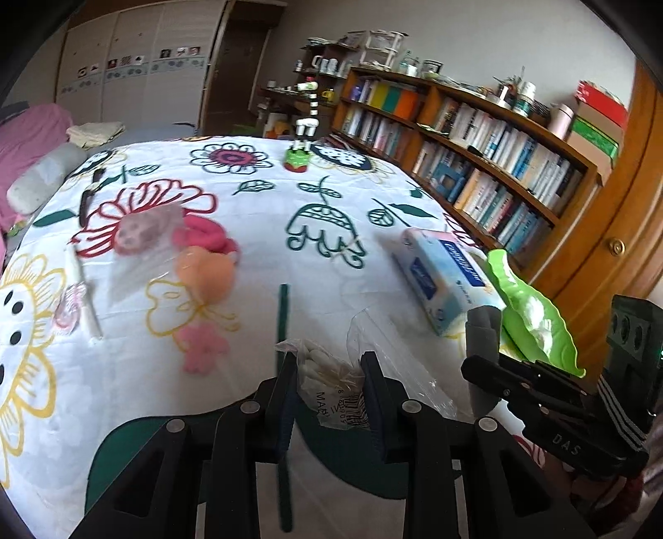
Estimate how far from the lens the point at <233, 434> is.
Looks like 6.3 cm.

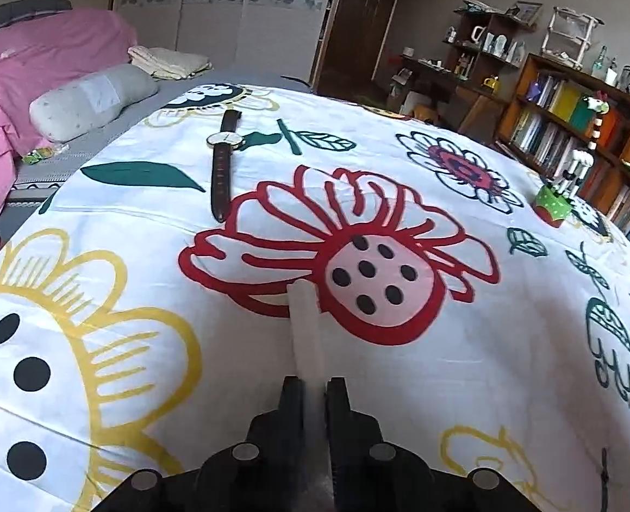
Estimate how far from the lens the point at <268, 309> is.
Looks like 15.1 cm.

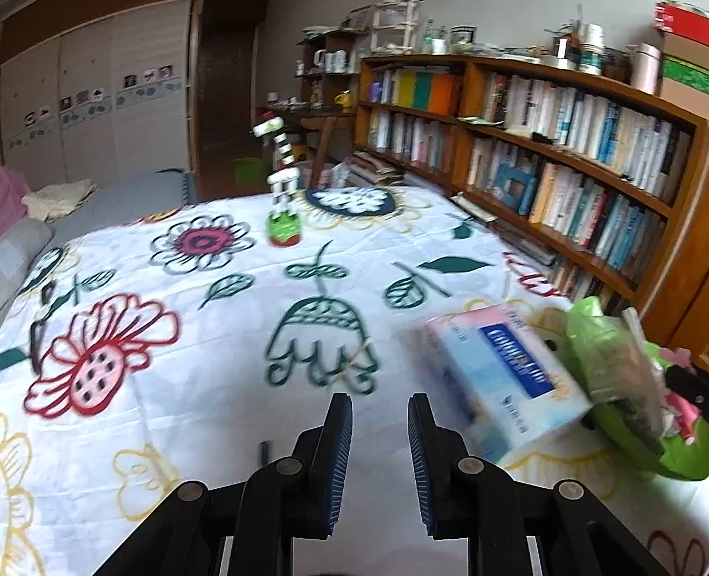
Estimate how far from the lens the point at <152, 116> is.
Looks like 255.4 cm.

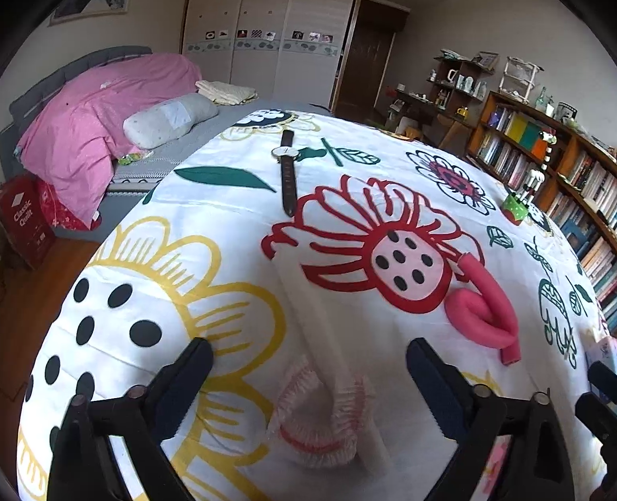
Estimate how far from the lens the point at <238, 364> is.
Looks like 10.7 cm.

